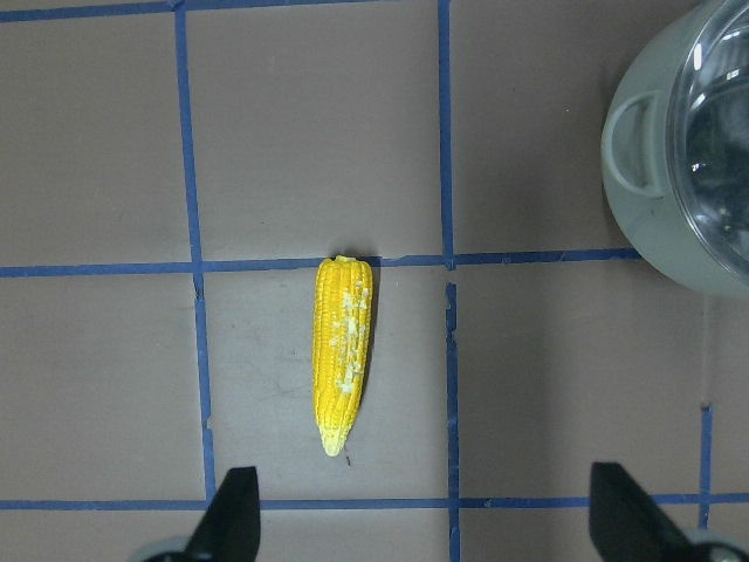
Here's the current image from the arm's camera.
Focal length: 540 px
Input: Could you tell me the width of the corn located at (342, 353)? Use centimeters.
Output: 5.0 cm
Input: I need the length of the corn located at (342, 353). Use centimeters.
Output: 18.0 cm
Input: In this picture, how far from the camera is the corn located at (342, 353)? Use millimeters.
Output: 468 mm
